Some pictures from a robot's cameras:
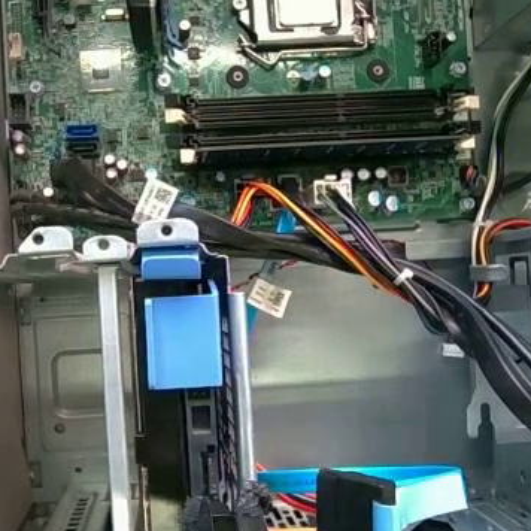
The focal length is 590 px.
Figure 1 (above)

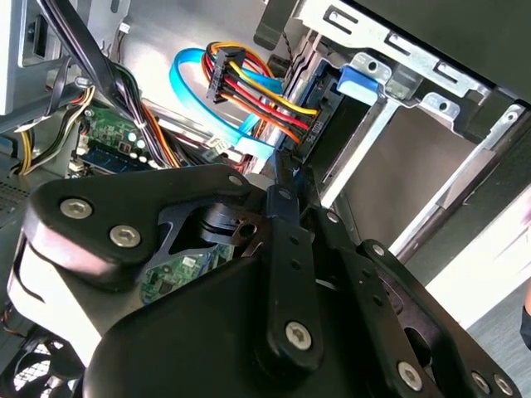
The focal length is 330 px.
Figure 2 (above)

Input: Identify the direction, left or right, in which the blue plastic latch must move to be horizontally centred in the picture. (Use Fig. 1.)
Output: right
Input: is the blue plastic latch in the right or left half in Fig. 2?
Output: right
